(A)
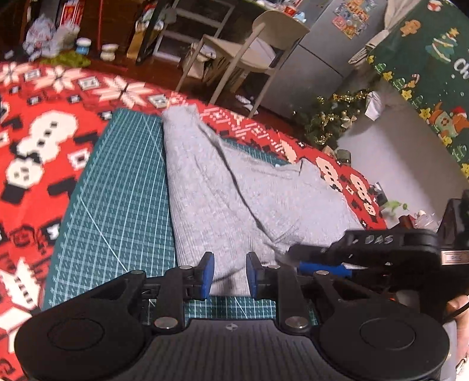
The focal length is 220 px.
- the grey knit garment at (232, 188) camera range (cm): 25.1
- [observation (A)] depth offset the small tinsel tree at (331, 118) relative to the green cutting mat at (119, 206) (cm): 119.4
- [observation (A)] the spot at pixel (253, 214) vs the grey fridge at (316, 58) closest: spot at pixel (253, 214)
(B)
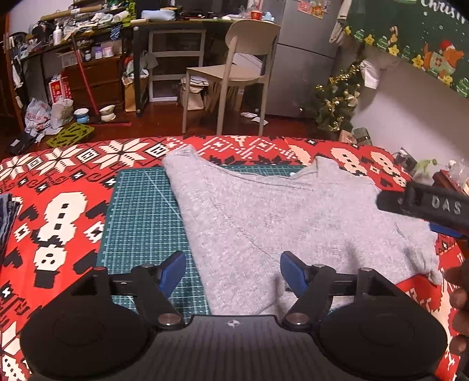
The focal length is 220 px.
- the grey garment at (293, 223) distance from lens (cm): 23.7
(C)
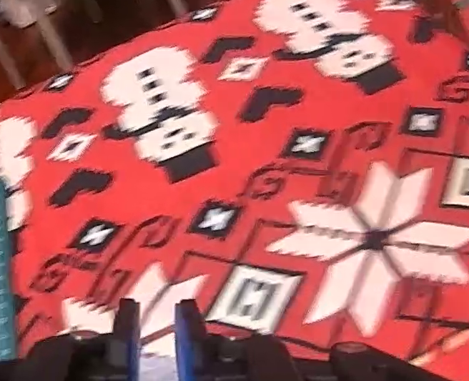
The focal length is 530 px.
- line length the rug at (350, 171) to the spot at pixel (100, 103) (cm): 19.1
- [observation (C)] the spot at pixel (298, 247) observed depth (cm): 25.4
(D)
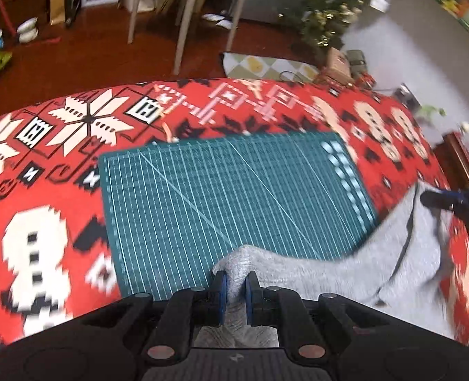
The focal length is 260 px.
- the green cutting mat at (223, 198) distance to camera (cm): 23.4
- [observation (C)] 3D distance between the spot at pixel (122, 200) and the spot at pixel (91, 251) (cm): 3.6
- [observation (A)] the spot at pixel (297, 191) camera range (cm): 30.6
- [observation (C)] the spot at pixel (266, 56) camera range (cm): 35.7
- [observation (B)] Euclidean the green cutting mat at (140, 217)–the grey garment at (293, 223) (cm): 17.3
